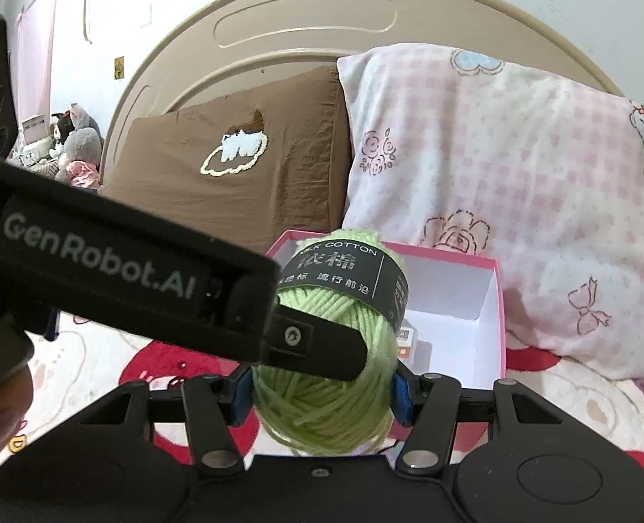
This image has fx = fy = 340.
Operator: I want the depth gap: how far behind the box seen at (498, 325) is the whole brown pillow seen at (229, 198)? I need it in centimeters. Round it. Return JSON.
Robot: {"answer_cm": 26}
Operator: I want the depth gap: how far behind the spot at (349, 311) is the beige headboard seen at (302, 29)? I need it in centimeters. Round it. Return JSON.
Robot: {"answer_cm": 41}
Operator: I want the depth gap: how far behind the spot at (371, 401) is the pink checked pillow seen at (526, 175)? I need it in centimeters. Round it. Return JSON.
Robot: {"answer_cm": 27}
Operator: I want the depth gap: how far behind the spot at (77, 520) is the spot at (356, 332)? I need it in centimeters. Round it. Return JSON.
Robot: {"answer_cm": 7}
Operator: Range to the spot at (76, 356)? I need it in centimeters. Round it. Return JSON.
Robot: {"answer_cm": 42}
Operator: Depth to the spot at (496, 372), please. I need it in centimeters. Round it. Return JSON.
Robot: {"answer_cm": 28}
